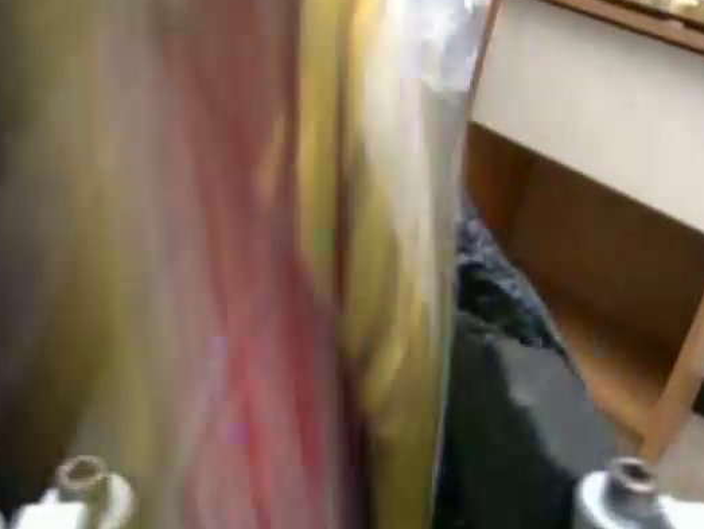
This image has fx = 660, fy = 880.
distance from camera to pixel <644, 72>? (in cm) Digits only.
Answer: 90
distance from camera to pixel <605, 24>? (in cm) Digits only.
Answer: 92
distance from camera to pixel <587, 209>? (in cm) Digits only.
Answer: 126
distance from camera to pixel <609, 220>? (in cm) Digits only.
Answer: 124
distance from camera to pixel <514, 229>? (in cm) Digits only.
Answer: 134
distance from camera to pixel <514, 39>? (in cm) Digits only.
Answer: 100
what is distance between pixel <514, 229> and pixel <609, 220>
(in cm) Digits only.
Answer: 17
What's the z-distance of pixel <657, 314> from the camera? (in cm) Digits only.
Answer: 119
